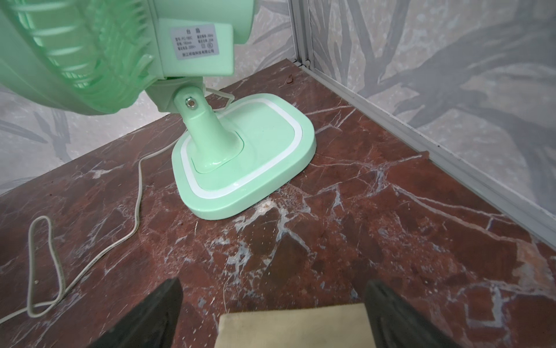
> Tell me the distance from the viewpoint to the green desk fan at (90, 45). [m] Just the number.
0.103
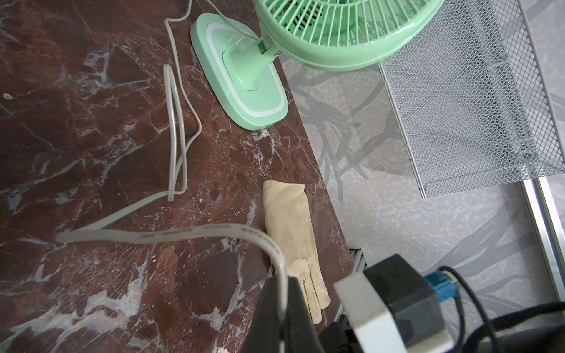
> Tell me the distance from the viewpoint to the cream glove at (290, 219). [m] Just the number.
0.364
